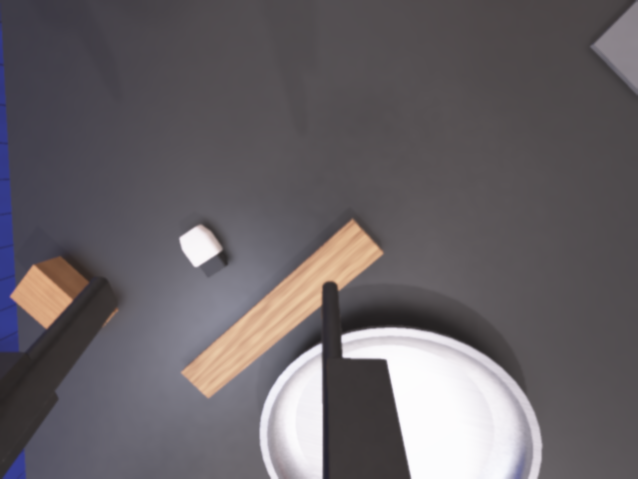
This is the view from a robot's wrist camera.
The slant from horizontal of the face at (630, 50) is 0°.
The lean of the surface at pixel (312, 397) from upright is 90°.
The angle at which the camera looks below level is 74°.
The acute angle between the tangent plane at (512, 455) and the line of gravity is 55°.
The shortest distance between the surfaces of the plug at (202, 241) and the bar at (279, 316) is 3 cm.
